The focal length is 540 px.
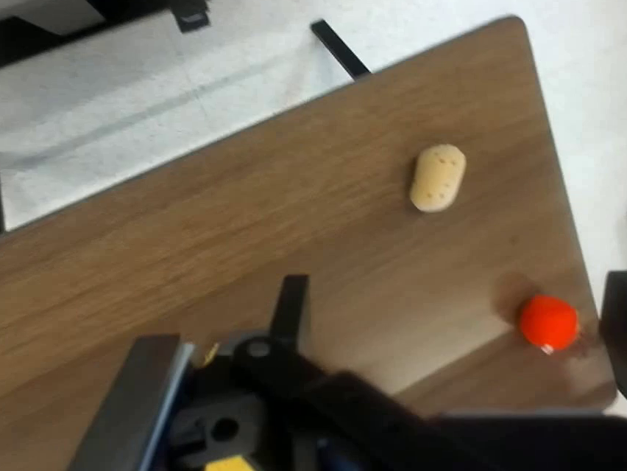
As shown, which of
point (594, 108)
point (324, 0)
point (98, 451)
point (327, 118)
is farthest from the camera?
point (594, 108)

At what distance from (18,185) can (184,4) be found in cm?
85.3

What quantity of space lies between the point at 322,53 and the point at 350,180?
0.756 meters

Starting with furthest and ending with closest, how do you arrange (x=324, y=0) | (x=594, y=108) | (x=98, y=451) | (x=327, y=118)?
(x=594, y=108) > (x=324, y=0) > (x=327, y=118) > (x=98, y=451)

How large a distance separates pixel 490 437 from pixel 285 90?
43.20 inches

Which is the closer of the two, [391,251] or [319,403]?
[319,403]

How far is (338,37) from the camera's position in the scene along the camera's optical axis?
1.055 metres

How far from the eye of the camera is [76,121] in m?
1.061

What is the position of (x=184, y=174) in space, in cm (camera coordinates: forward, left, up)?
(41.5, 9.5, 4.6)

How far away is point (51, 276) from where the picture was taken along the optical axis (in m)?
0.416

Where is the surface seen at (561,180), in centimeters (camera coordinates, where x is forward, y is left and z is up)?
(48.5, -23.2, 5.2)

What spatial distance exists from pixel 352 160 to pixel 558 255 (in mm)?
233

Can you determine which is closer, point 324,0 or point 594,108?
point 324,0

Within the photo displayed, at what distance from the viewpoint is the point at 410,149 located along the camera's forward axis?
44.6cm

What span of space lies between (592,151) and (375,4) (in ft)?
2.273

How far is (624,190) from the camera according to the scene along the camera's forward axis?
4.607 ft

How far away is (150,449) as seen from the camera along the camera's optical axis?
88mm

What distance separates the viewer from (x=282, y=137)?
422 mm

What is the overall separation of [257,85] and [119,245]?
29.94 inches

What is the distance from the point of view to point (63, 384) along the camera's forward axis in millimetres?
438

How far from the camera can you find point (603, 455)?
0.080 metres

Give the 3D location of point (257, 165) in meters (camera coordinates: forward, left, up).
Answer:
(0.424, 0.042, 0.054)

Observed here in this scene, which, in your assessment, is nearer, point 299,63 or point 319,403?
point 319,403
